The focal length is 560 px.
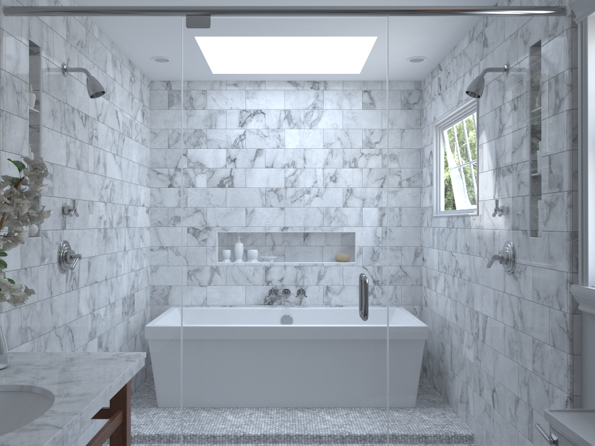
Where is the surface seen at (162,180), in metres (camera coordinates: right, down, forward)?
(-1.65, -0.53, 6.82)

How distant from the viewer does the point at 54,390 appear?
1647 mm

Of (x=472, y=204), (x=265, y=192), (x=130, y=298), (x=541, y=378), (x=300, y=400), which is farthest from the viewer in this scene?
(x=265, y=192)

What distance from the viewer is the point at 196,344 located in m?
5.31

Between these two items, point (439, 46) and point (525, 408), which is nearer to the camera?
point (525, 408)

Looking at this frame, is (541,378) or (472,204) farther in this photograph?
(472,204)

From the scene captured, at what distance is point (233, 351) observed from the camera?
524 cm

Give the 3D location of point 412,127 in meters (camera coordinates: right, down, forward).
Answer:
(1.48, -1.22, 7.18)

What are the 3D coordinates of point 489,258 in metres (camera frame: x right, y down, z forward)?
(1.82, 0.34, 5.35)

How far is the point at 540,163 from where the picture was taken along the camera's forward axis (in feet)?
17.8

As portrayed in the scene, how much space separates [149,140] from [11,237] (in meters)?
5.37

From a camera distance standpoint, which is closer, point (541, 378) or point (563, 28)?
point (541, 378)

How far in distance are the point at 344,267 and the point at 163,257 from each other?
2.09m

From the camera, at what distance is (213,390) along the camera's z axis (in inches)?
203

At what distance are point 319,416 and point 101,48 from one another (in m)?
4.79

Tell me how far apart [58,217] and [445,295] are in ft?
12.8

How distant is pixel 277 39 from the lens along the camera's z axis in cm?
738

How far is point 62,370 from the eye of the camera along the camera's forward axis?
186 cm

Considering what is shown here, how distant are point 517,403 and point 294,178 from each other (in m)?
3.46

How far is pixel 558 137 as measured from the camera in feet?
17.7

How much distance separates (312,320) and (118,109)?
331 centimetres

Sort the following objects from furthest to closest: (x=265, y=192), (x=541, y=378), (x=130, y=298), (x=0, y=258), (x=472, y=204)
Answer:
1. (x=265, y=192)
2. (x=472, y=204)
3. (x=130, y=298)
4. (x=541, y=378)
5. (x=0, y=258)

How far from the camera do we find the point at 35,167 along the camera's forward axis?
1.79 meters
